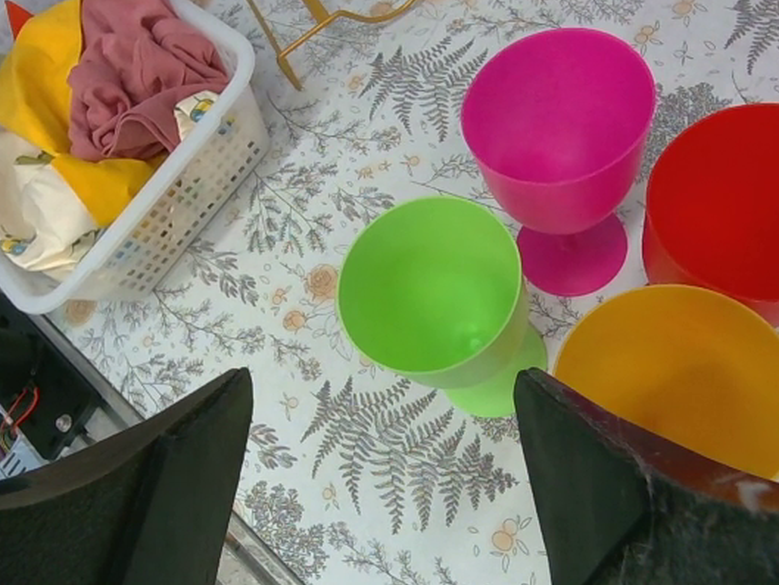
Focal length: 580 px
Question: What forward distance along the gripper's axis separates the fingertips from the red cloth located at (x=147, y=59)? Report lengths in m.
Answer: about 0.354 meters

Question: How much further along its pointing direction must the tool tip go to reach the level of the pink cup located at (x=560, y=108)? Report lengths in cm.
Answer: about 19.8 centimeters

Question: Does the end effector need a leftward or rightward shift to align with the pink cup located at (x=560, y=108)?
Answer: right

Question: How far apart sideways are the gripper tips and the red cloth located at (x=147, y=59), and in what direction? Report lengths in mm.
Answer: left 188 millimeters

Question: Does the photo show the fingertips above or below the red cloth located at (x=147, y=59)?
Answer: below

